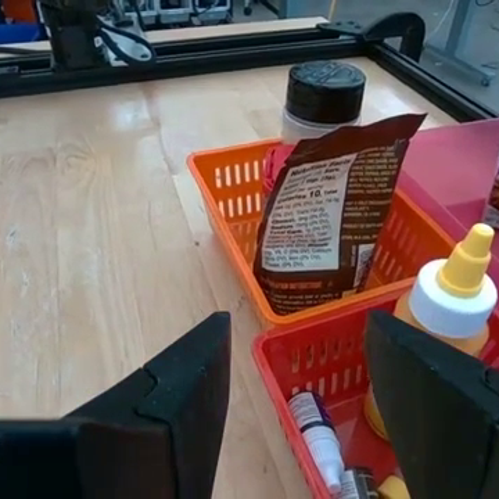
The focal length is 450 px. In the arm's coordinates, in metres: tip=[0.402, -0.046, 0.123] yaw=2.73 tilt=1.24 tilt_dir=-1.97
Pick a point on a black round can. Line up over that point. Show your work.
Black round can: pixel (323, 96)
Spot straight below the gripper: below the picture
Gap right in the picture ~ 0.029 m
Gap up in the picture ~ 0.170 m
Picture right, in the arm's axes = (cos(yaw), sin(yaw)) = (cos(2.73), sin(2.73)) = (-0.916, 0.400)
Picture up, in the arm's axes = (-sin(yaw), cos(yaw)) = (-0.400, -0.916)
Move = gap right * picture right + gap up * picture up = 0.029 * (-0.916, 0.400) + 0.170 * (-0.400, -0.916) = (-0.095, -0.144) m
Goal = tip + move = (0.402, -0.046) + (-0.095, -0.144) = (0.307, -0.190) m
Distance to move = sqrt((-0.095)**2 + (-0.144)**2) = 0.173 m
Lined up already (within 0.02 m)? 0.173 >= 0.02, so no
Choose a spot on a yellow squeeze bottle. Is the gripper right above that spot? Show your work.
Yellow squeeze bottle: pixel (448, 308)
Spot straight below the gripper: below the picture
Gap right in the picture ~ 0.054 m
Gap up in the picture ~ 0.030 m
Picture right, in the arm's axes = (cos(yaw), sin(yaw)) = (cos(2.73), sin(2.73)) = (-0.916, 0.400)
Picture up, in the arm's axes = (-sin(yaw), cos(yaw)) = (-0.400, -0.916)
Move = gap right * picture right + gap up * picture up = 0.054 * (-0.916, 0.400) + 0.030 * (-0.400, -0.916) = (-0.061, -0.006) m
Goal = tip + move = (0.402, -0.046) + (-0.061, -0.006) = (0.341, -0.052) m
Distance to move = sqrt((-0.061)**2 + (-0.006)**2) = 0.061 m
Lined up (within 0.02 m)? 0.061 >= 0.02, so no
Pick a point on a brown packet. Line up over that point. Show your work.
Brown packet: pixel (331, 212)
Spot straight below the gripper: below the picture
Gap right in the picture ~ 0.026 m
Gap up in the picture ~ 0.104 m
Picture right, in the arm's axes = (cos(yaw), sin(yaw)) = (cos(2.73), sin(2.73)) = (-0.916, 0.400)
Picture up, in the arm's axes = (-sin(yaw), cos(yaw)) = (-0.400, -0.916)
Move = gap right * picture right + gap up * picture up = 0.026 * (-0.916, 0.400) + 0.104 * (-0.400, -0.916) = (-0.065, -0.085) m
Goal = tip + move = (0.402, -0.046) + (-0.065, -0.085) = (0.337, -0.131) m
Distance to move = sqrt((-0.065)**2 + (-0.085)**2) = 0.107 m
Lined up already (within 0.02 m)? 0.107 >= 0.02, so no
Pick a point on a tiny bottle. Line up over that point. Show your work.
Tiny bottle: pixel (319, 430)
Spot straight below the gripper: below the picture
Gap right in the picture ~ 0.017 m
Gap up in the picture ~ 0.027 m
Picture right, in the arm's axes = (cos(yaw), sin(yaw)) = (cos(2.73), sin(2.73)) = (-0.916, 0.400)
Picture up, in the arm's axes = (-sin(yaw), cos(yaw)) = (-0.400, -0.916)
Move = gap right * picture right + gap up * picture up = 0.017 * (-0.916, 0.400) + 0.027 * (-0.400, -0.916) = (-0.026, -0.018) m
Goal = tip + move = (0.402, -0.046) + (-0.026, -0.018) = (0.376, -0.064) m
Distance to move = sqrt((-0.026)**2 + (-0.018)**2) = 0.032 m
Lined up already (within 0.02 m)? 0.032 >= 0.02, so no
